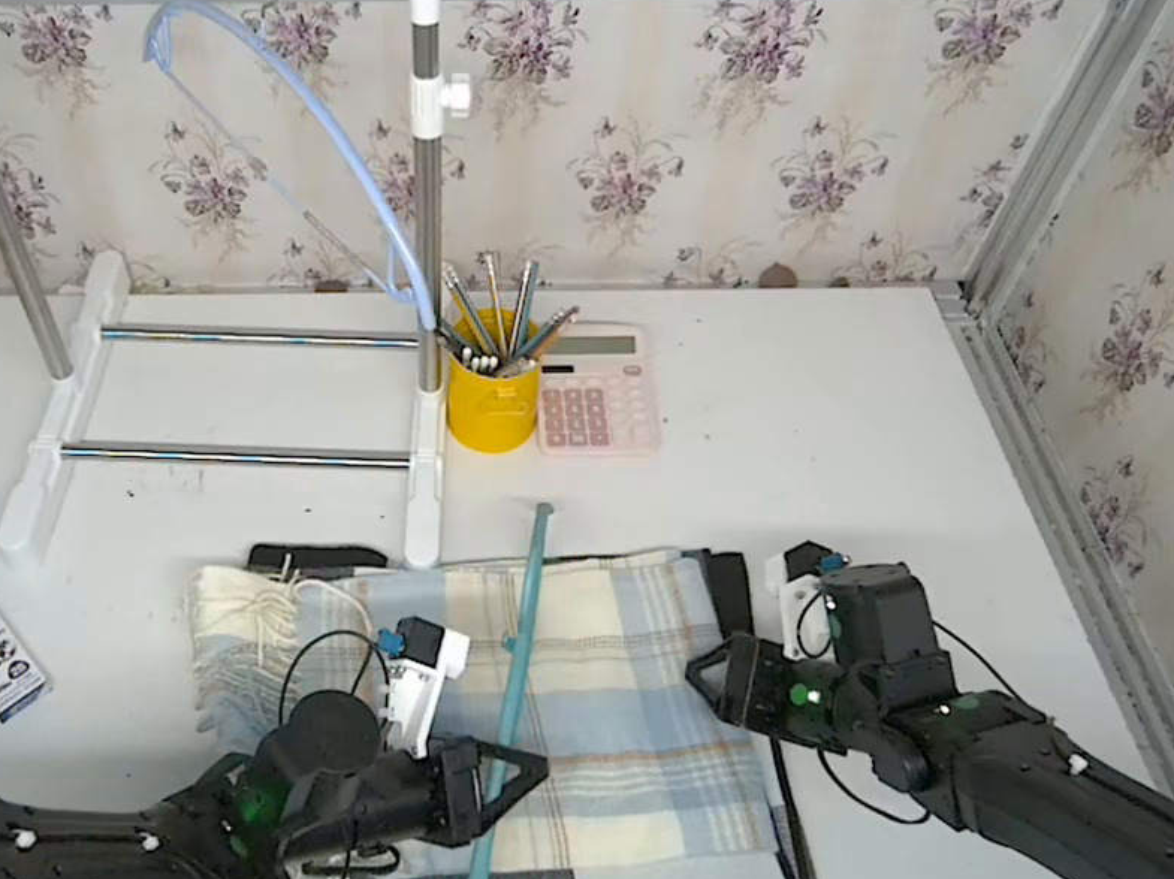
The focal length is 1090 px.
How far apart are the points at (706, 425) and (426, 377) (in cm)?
29.6
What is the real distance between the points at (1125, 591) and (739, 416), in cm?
39.5
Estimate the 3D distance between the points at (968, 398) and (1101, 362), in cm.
12.5
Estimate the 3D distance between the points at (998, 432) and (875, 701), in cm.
54.5
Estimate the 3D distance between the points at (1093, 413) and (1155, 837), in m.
0.706
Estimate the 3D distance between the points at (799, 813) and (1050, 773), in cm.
30.9
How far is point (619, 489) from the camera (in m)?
1.081
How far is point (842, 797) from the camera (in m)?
0.761
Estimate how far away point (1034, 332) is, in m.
1.204
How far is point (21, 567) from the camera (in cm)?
99.8
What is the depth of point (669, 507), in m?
1.049
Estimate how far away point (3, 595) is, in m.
0.982
